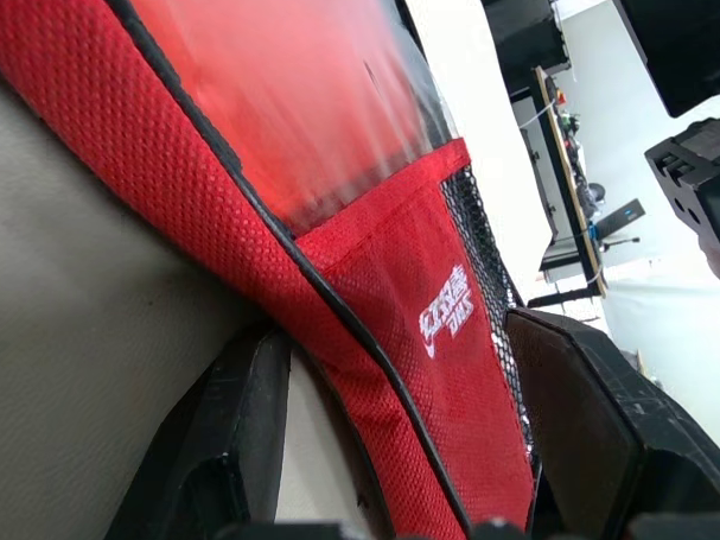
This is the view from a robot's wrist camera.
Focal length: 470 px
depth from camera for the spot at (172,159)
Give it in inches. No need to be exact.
3 inches.

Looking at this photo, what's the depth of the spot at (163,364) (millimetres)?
80 millimetres.

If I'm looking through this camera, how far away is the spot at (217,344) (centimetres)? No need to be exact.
9 centimetres, roughly.

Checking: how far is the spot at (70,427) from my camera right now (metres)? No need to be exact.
It's roughly 0.07 metres from the lens.

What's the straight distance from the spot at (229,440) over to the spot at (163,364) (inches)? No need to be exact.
Straight line: 1 inch.

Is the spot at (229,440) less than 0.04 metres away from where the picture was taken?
no

